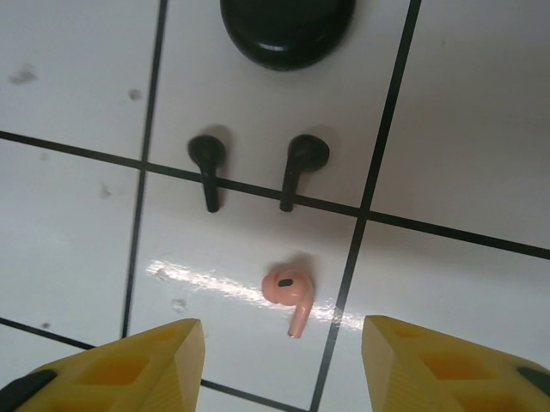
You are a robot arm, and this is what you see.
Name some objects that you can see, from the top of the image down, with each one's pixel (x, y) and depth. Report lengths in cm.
1. black wireless earbud: [208, 153], 13.9 cm
2. black wireless earbud: [307, 153], 13.1 cm
3. pink wireless earbud: [284, 287], 14.0 cm

